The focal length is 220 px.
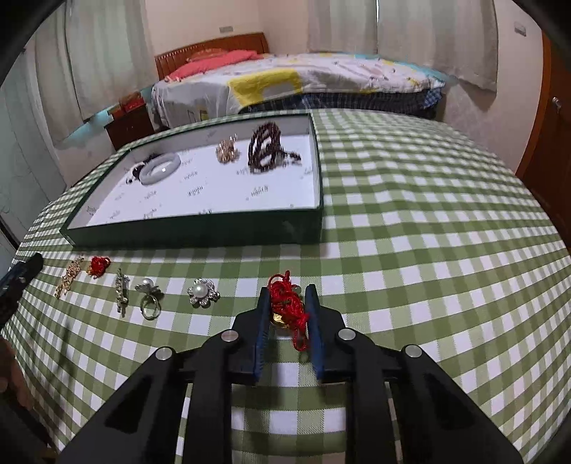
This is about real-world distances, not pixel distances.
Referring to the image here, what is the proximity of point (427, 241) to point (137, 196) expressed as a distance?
332 millimetres

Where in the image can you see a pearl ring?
[148, 298]

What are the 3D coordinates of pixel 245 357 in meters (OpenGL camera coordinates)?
(-0.015, -0.041, -0.068)

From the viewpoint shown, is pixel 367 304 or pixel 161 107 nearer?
pixel 367 304

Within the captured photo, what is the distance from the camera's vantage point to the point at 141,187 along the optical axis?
9.96 inches

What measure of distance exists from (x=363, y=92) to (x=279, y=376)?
2.934ft

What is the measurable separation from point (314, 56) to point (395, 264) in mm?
1731

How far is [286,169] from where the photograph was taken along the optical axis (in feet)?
0.760

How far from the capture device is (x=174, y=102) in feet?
2.978

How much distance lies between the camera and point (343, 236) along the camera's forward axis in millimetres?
166

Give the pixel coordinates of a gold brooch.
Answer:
(70,277)

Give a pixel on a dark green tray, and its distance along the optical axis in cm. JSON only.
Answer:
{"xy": [200, 232], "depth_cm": 15.5}

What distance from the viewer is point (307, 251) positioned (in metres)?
0.160

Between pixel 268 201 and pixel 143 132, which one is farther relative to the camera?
pixel 143 132

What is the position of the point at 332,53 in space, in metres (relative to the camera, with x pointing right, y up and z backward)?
(0.375, 1.595, -1.342)

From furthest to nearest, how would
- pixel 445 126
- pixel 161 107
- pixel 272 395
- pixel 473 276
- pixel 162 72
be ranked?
1. pixel 162 72
2. pixel 161 107
3. pixel 445 126
4. pixel 473 276
5. pixel 272 395

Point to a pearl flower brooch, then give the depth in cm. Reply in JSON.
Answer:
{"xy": [202, 292], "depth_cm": 13.8}

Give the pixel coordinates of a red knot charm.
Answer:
(98, 266)

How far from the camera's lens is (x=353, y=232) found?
16.8 centimetres

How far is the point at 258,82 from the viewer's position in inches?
18.34

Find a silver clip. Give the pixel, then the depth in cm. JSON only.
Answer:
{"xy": [121, 291], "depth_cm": 14.1}

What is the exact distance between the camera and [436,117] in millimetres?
1129

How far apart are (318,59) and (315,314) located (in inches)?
51.91
